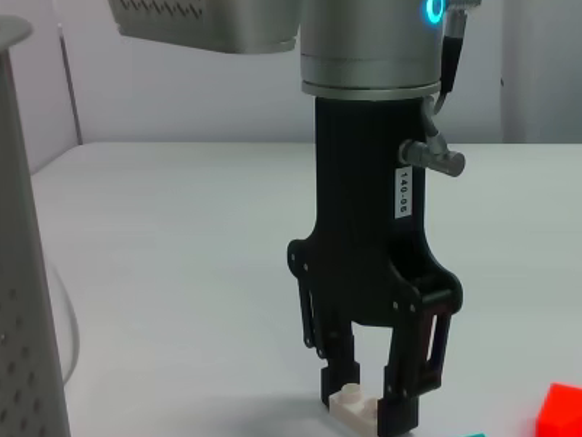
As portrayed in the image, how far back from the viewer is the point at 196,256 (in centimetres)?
58.2

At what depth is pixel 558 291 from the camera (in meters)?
0.502

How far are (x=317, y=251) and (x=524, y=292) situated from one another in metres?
0.192

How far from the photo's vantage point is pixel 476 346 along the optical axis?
1.484 ft

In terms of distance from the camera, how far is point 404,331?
1.132ft

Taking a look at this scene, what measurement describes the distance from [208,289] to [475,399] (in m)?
0.191

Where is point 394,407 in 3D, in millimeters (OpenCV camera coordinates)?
(43, 79, 367)

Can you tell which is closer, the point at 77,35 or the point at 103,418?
the point at 103,418

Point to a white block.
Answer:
(350, 405)

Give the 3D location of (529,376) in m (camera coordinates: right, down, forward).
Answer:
(0.115, 0.077, 0.423)

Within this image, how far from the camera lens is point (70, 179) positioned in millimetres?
746

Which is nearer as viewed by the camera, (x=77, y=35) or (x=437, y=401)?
(x=437, y=401)

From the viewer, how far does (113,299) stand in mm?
532

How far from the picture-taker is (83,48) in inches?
31.92

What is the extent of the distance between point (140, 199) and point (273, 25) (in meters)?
0.433

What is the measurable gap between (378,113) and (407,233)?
0.167 ft

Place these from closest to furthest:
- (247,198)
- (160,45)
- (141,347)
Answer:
(141,347) → (247,198) → (160,45)

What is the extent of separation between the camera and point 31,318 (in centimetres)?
27.9
